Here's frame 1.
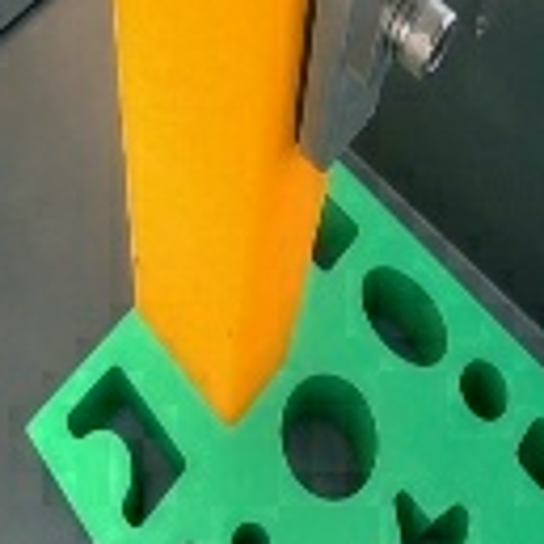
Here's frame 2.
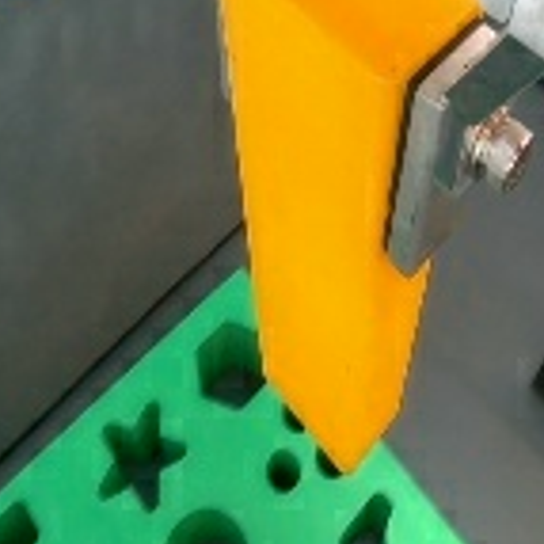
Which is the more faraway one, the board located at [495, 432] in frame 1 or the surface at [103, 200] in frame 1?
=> the surface at [103, 200] in frame 1
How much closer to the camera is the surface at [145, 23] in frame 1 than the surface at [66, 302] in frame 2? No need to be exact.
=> 31 centimeters
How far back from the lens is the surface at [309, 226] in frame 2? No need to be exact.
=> 16 centimeters
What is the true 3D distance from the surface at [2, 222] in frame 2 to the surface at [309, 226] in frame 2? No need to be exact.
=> 33 centimeters
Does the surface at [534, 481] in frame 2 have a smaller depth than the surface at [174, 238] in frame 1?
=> no
